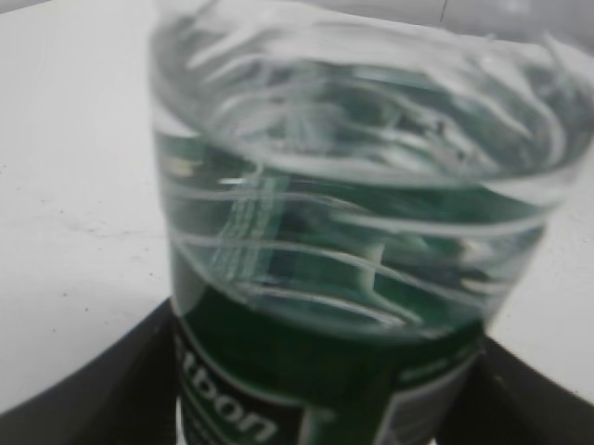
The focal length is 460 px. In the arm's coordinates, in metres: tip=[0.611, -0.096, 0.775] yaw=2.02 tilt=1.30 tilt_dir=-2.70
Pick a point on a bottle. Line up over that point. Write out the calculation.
Bottle: pixel (352, 231)
Going straight down, the gripper lands at: (302, 395)
Offset right in the image ≈ 0.023 m
Offset up in the image ≈ 0.079 m
Image right, in the arm's axes = (cos(yaw), sin(yaw)) = (cos(2.02), sin(2.02)) = (-0.434, 0.901)
Image up, in the arm's axes = (-sin(yaw), cos(yaw)) = (-0.901, -0.434)
Move = offset right × image right + offset up × image up = 0.023 × (-0.434, 0.901) + 0.079 × (-0.901, -0.434) = (-0.081, -0.014) m
Goal = tip + move = (0.611, -0.096) + (-0.081, -0.014) = (0.530, -0.110) m
Length of the move = √((-0.081)² + (-0.014)²) = 0.082 m
Lined up before moving (within 0.02 m)? 0.082 ≥ 0.02, so no
